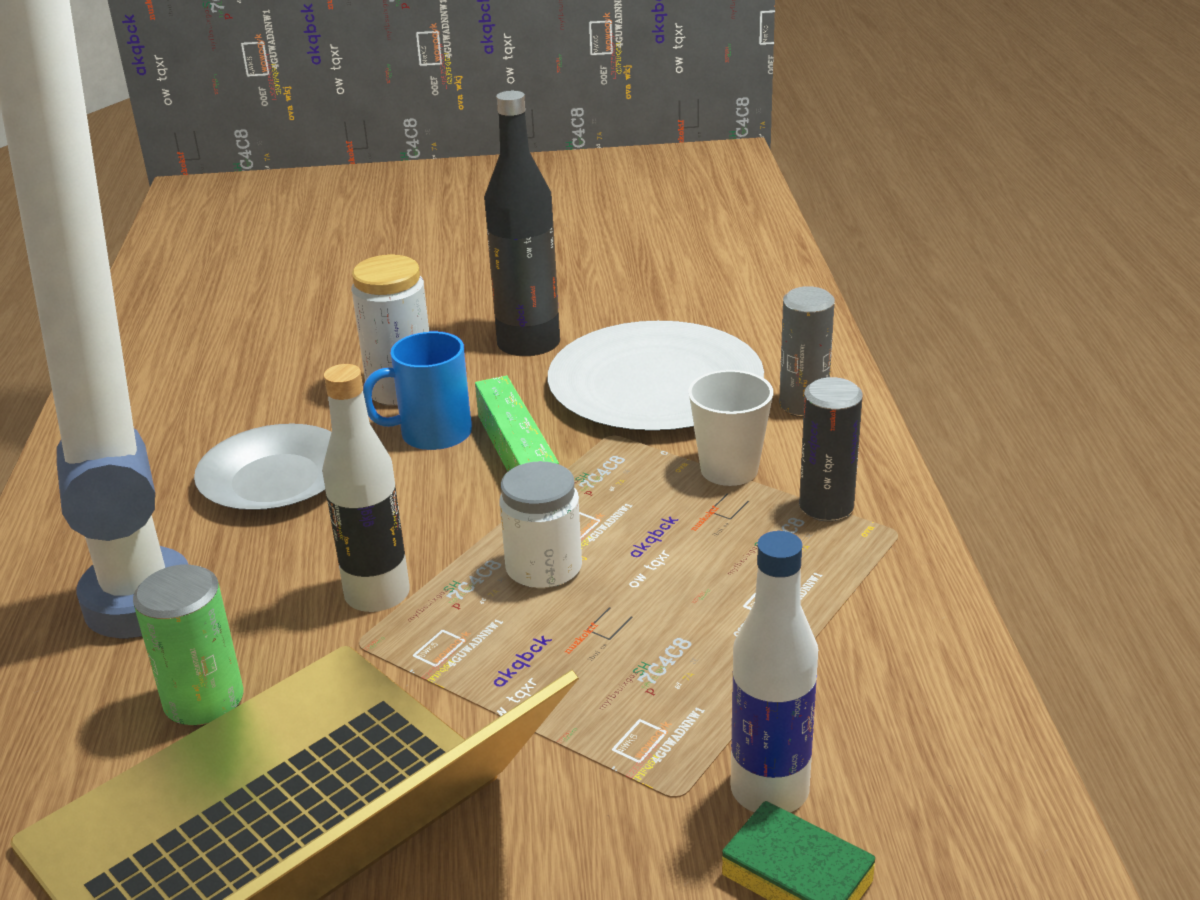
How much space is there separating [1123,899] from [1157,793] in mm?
1031

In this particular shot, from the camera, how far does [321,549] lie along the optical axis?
1345 millimetres

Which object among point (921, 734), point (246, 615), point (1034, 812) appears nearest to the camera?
point (1034, 812)

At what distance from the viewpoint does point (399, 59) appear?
2.092 m

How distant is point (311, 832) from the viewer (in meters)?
1.034

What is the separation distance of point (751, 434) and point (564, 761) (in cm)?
41.1

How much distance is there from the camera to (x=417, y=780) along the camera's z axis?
86.2 centimetres

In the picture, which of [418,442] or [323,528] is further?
[418,442]

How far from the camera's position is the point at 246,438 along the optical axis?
148.6 centimetres

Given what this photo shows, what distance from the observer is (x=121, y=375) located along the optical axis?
1151mm

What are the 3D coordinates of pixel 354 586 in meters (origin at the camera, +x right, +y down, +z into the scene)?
(-0.219, 0.122, 1.252)

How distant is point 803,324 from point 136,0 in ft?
3.822

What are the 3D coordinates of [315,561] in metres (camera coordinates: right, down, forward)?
(-0.269, 0.106, 1.330)

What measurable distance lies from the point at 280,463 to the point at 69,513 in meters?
0.321

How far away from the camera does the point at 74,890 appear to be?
3.275 feet

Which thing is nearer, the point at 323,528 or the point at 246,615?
the point at 246,615

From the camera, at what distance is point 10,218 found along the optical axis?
146.40 inches
